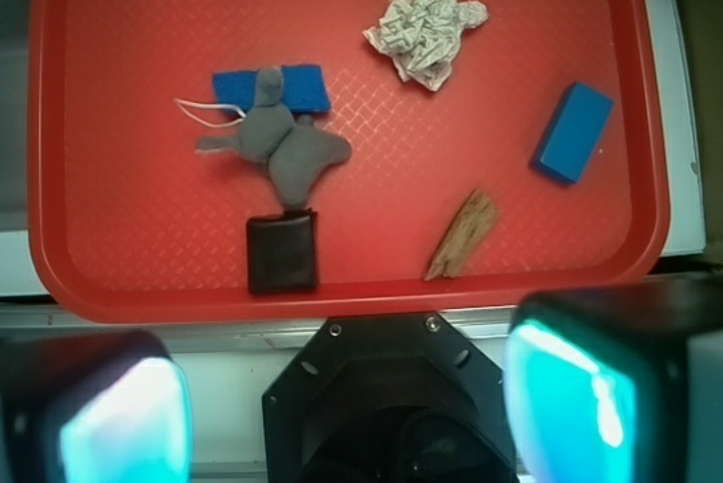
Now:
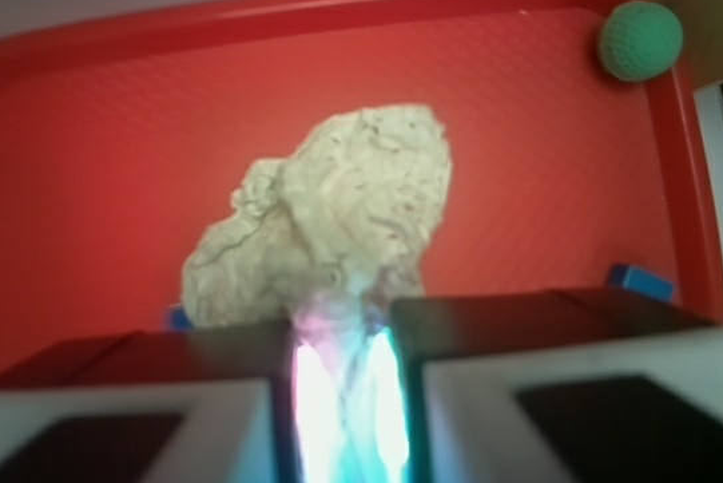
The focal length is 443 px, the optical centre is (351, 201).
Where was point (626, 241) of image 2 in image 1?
[578, 72]
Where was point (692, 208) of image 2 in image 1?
[634, 46]
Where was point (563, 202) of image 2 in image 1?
[528, 36]
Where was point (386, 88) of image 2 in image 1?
out of view
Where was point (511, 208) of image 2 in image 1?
[485, 35]
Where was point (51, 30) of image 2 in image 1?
out of view
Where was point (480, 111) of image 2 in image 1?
out of view
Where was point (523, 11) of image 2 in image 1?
out of view
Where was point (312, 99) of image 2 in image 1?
out of view
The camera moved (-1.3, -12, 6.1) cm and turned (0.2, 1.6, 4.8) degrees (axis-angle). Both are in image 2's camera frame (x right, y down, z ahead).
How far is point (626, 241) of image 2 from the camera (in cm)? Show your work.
Same point in image 1: (578, 72)
Lens distortion: too large to triangulate
Depth ~ 23.5 cm
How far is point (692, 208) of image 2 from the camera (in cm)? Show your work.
Same point in image 1: (634, 46)
Lens distortion: too large to triangulate
Depth ~ 22.6 cm
